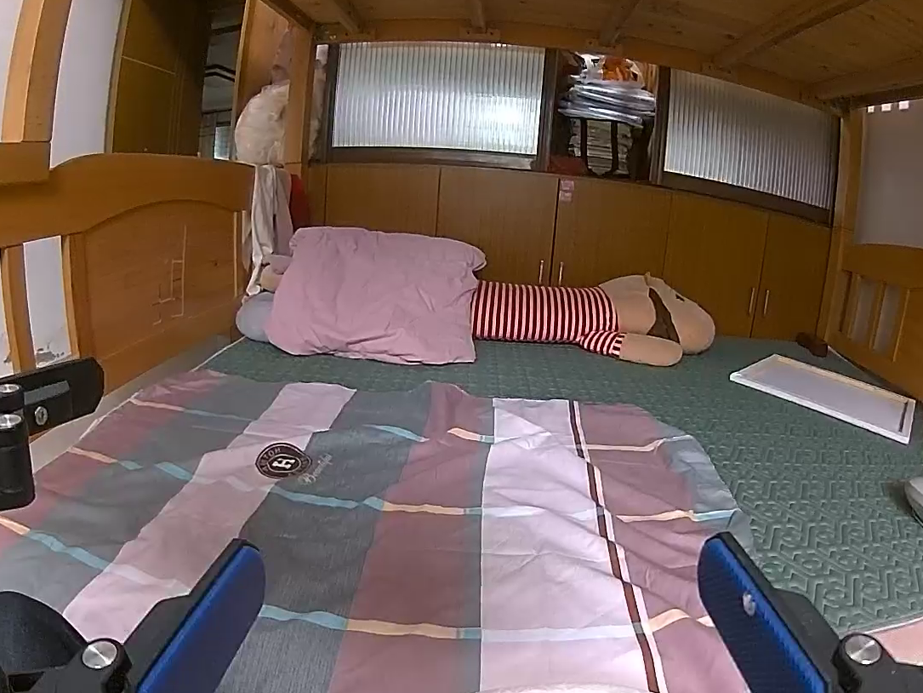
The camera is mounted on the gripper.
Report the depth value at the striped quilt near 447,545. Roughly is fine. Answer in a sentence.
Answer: The striped quilt near 447,545 sits about 0.56 m away.
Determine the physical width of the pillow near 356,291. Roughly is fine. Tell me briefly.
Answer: Best guess: 0.47 m.
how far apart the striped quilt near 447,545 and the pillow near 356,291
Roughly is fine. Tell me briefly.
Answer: About 0.81 m apart.
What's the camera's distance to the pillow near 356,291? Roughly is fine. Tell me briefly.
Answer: 1.21 m, roughly.
